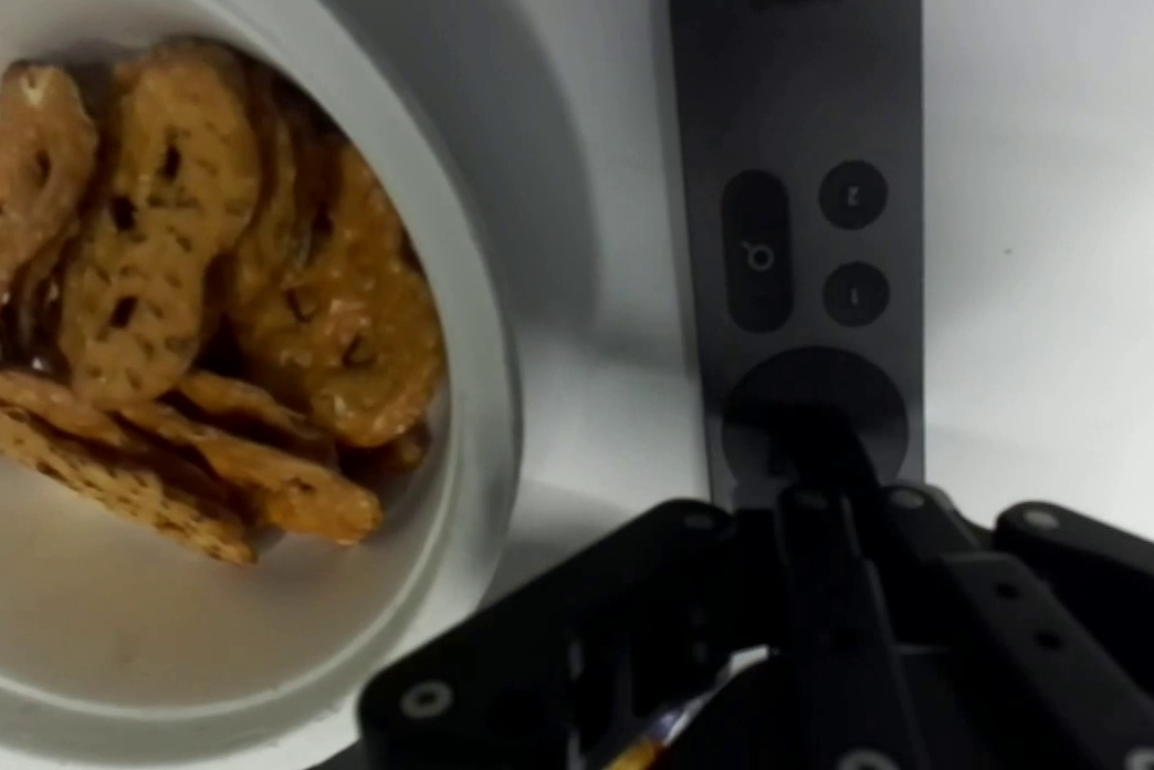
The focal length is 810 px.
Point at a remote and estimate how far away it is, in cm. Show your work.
Pixel: (803, 106)
Endpoints: (687, 240), (922, 238)
Size in the image = sqrt((922 - 687)^2 + (240 - 238)^2) = 235 px
Actual size: about 4.6 cm
Depth = focal length * actual size / size in the image = 810 * 4.6 / 235 = 15.9 cm
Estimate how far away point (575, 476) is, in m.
0.19
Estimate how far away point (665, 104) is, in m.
0.16
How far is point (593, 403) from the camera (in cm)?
18.3
